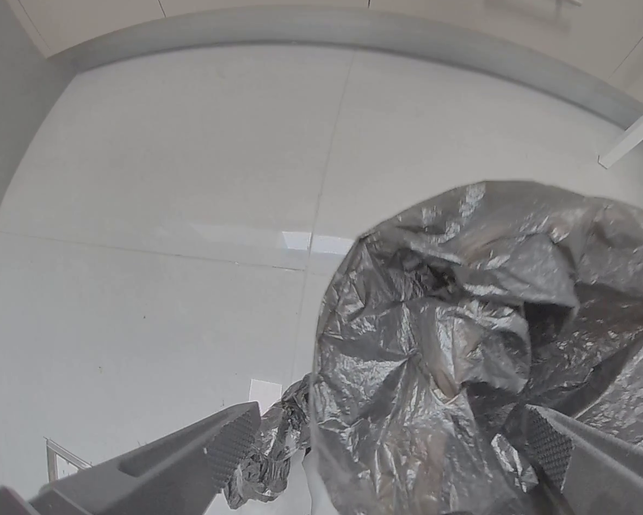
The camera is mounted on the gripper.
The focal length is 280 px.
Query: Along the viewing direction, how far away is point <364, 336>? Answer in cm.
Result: 9.4 cm.
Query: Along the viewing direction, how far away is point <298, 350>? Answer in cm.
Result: 32.1 cm.
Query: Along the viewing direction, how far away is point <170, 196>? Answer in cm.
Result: 40.9 cm.
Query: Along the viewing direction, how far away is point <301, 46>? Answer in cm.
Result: 50.6 cm.
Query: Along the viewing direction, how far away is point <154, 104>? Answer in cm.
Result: 48.6 cm.
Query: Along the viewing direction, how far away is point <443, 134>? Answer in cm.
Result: 40.5 cm.
